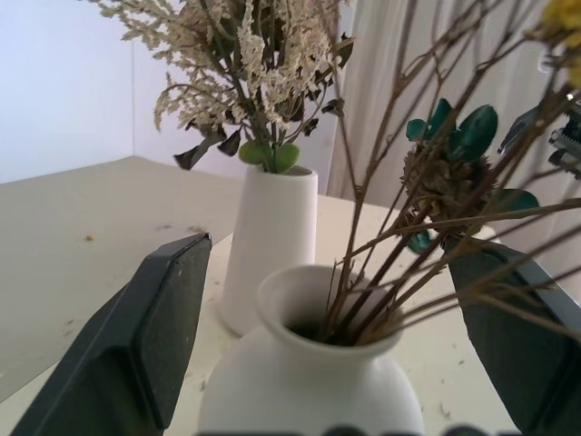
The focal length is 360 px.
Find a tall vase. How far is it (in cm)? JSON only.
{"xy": [275, 231], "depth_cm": 27.2}
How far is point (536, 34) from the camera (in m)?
0.09
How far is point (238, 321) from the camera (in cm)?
29.0
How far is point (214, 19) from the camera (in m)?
0.18
